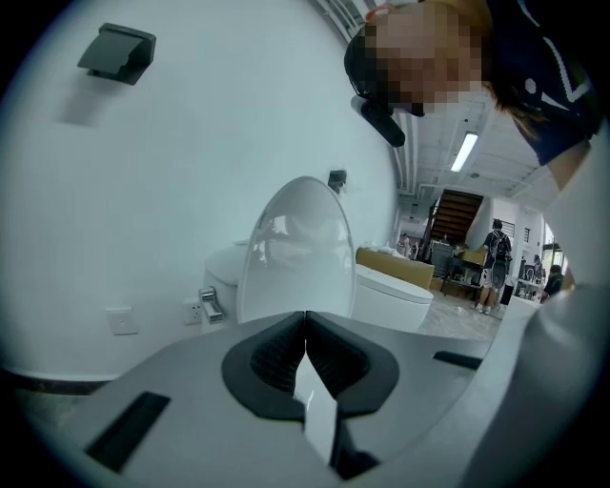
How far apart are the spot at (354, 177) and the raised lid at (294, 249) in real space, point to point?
1180 millimetres
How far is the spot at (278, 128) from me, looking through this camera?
537 millimetres
